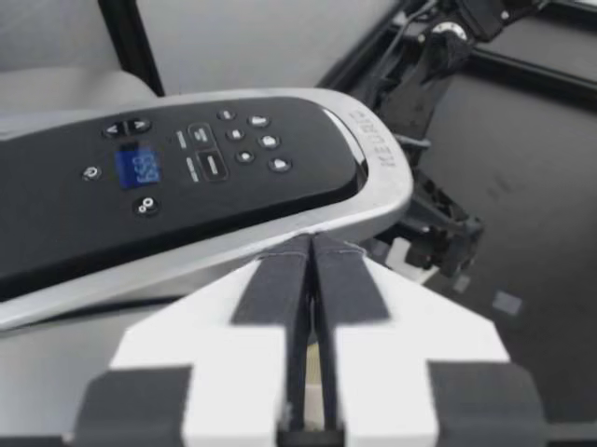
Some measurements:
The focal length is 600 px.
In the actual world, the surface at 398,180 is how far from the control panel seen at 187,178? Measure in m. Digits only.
0.093
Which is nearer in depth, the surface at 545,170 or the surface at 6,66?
surface at 6,66
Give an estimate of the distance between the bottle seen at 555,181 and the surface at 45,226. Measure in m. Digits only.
not visible
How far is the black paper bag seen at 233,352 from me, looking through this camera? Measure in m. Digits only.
no black paper bag visible
